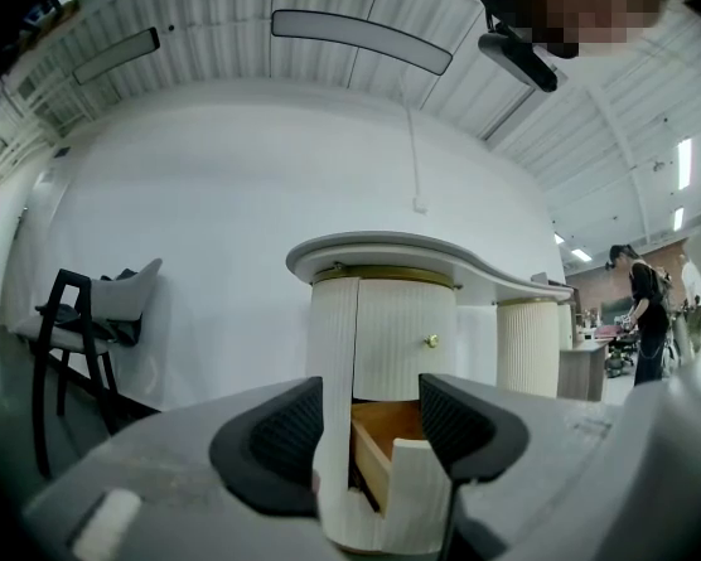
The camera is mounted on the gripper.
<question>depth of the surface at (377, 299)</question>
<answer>Approx. 34.0 centimeters</answer>
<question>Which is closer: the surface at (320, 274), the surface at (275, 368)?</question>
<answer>The surface at (320, 274)</answer>
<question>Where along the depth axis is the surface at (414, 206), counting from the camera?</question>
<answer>Approx. 109.0 centimeters</answer>
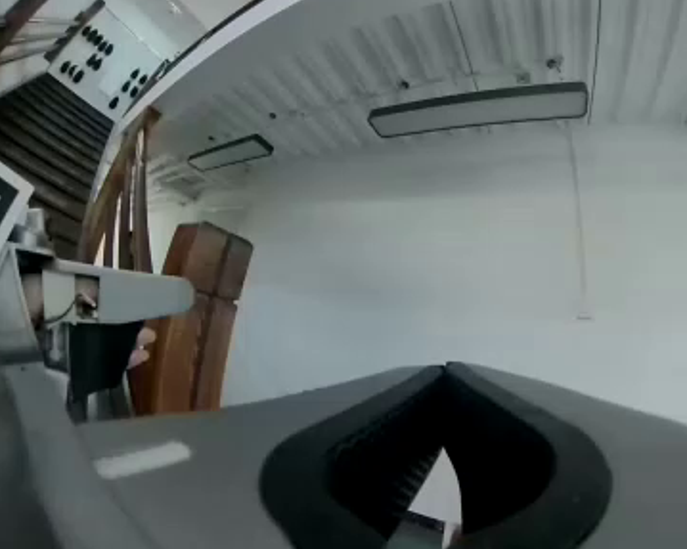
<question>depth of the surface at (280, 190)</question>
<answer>Approx. 274.6 centimeters</answer>
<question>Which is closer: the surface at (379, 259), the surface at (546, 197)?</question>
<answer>The surface at (546, 197)</answer>
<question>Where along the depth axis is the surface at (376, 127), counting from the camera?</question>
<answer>Approx. 143.0 centimeters</answer>
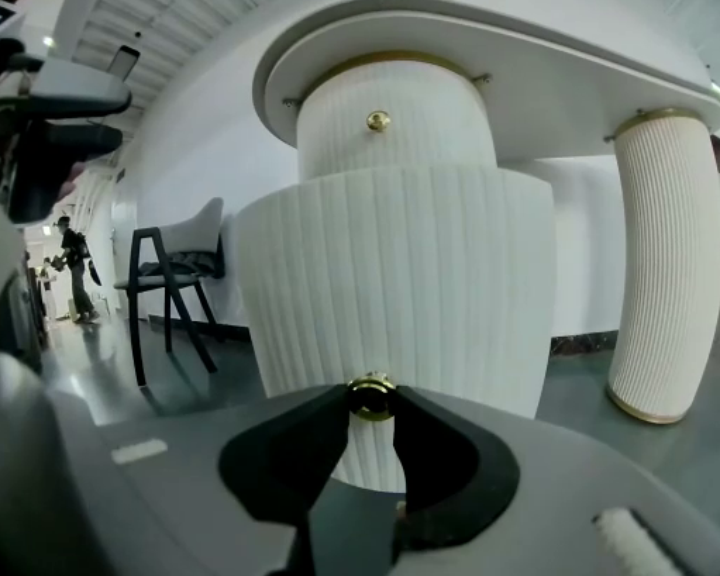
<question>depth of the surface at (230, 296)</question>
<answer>Approx. 106.9 centimeters</answer>
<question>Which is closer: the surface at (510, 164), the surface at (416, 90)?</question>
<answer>The surface at (416, 90)</answer>
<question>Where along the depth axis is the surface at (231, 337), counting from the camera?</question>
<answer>Approx. 108.7 centimeters</answer>
